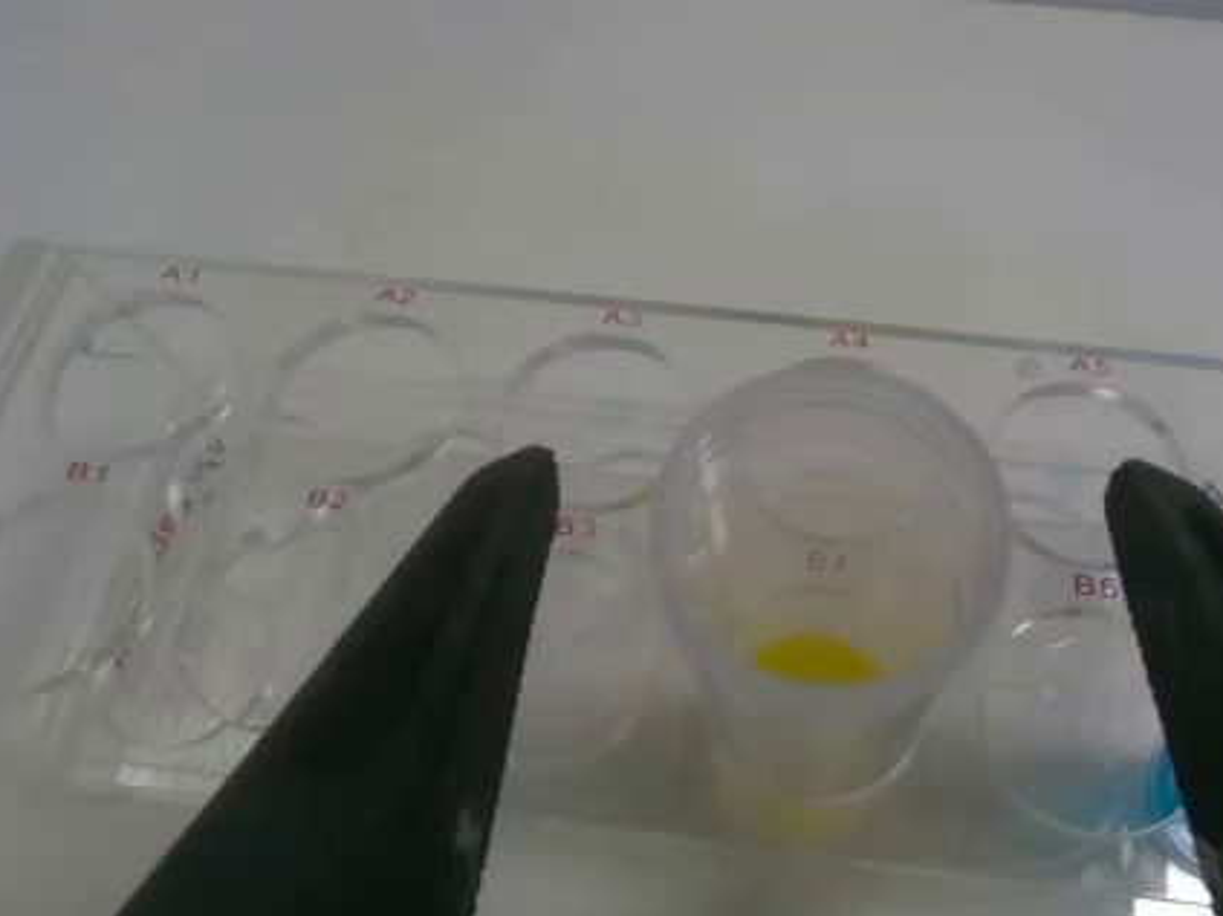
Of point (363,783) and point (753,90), point (753,90) is lower.
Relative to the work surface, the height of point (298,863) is one hundred twenty-two millimetres.
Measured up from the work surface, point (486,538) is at one hundred five millimetres.
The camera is one hundred ninety-four millimetres above the work surface.
